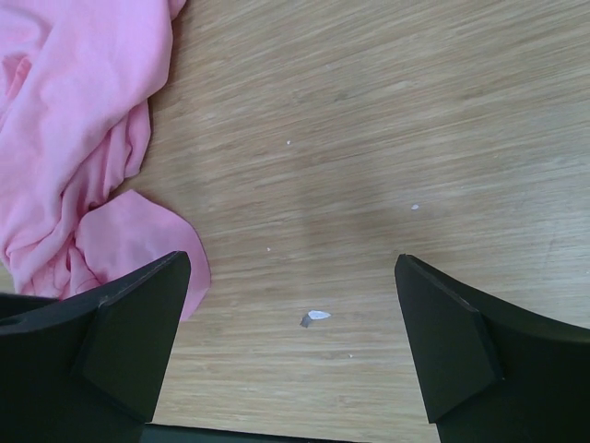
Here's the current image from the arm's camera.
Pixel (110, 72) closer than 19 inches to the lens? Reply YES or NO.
YES

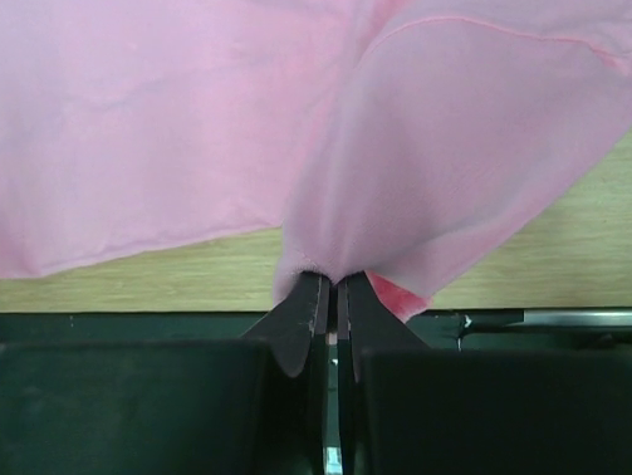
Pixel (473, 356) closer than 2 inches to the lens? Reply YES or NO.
YES

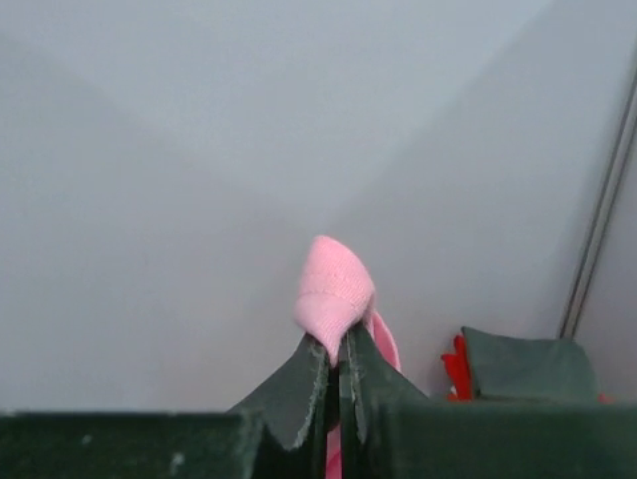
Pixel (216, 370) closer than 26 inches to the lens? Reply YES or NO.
NO

